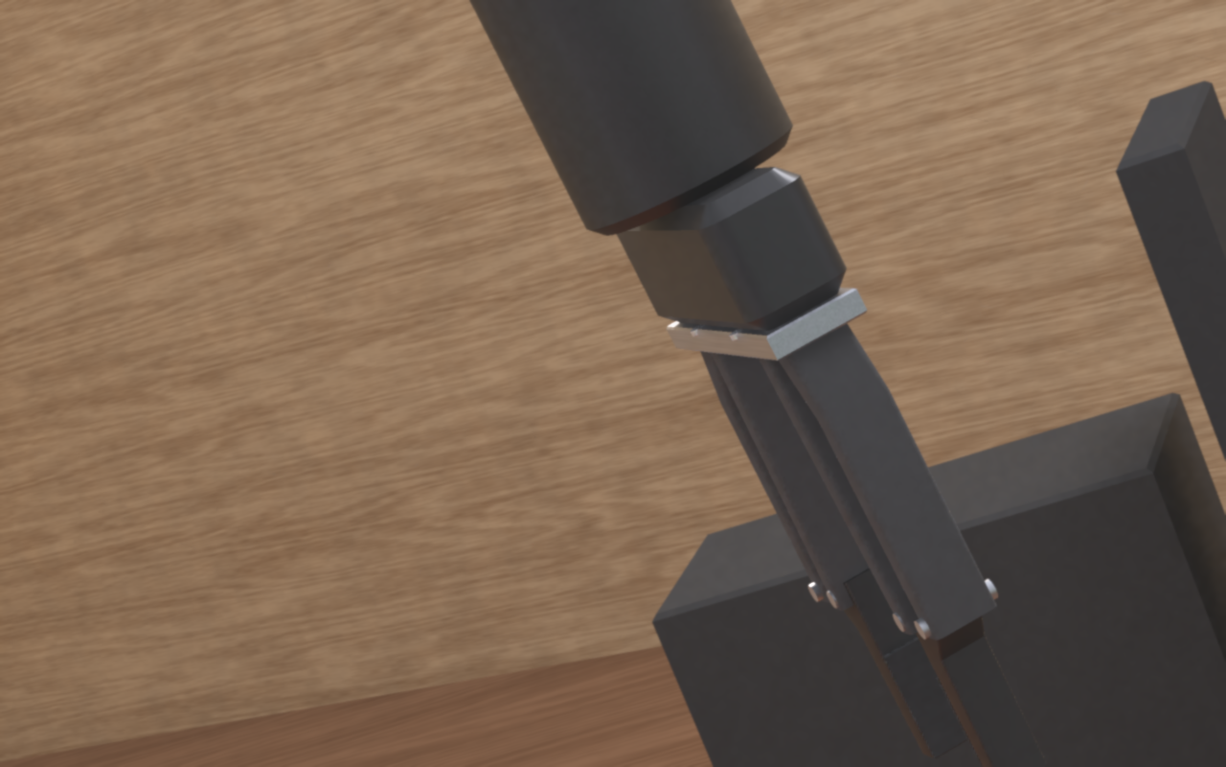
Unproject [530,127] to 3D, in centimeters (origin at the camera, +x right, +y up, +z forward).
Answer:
(-8.6, 26.7, 362.3)

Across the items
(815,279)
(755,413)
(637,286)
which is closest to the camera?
(815,279)

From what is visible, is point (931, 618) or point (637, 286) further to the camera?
point (637, 286)

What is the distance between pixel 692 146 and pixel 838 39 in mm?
2659

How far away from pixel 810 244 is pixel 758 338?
0.02 meters

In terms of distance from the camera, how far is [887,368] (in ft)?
11.52

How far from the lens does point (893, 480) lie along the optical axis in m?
0.74

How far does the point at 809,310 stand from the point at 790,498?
76 millimetres

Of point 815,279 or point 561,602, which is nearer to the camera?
point 815,279

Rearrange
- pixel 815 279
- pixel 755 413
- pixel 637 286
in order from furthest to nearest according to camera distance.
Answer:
pixel 637 286, pixel 755 413, pixel 815 279

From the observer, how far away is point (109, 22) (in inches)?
152.31

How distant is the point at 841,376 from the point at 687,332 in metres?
0.07

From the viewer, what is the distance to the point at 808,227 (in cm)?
73.9

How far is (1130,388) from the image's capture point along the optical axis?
11.062 ft

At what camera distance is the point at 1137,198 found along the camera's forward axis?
2.29 meters

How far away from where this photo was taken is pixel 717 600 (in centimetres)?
255.8

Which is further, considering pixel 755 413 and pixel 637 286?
pixel 637 286

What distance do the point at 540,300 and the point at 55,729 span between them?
3.503 feet

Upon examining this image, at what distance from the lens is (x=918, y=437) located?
3525mm

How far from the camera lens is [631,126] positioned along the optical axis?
75.0 centimetres

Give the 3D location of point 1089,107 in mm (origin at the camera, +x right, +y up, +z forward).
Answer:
(449, 260, 3272)

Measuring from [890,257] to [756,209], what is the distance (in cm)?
273.2

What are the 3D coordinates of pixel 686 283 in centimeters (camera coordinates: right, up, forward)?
(1.6, 2.2, 77.2)
